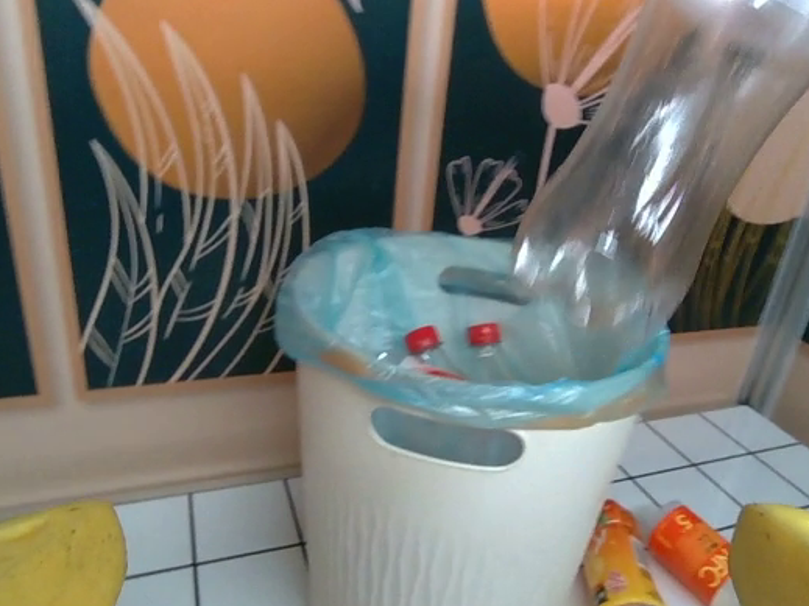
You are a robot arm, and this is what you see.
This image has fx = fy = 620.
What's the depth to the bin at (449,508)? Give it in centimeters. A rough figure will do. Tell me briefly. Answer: The bin sits about 37 cm away.
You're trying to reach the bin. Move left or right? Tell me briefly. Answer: Right, judging by the image.
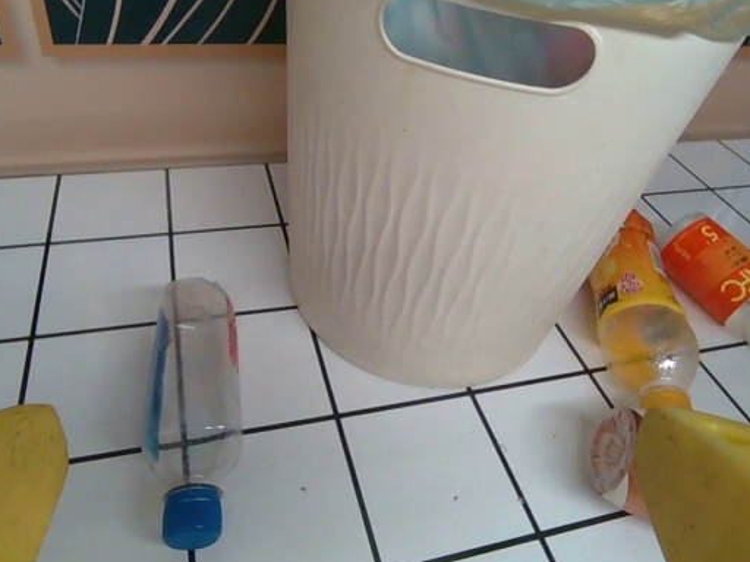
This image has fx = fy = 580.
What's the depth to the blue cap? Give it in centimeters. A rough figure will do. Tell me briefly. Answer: The blue cap sits about 29 cm away.
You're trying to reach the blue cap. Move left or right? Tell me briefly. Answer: Left, judging by the image.
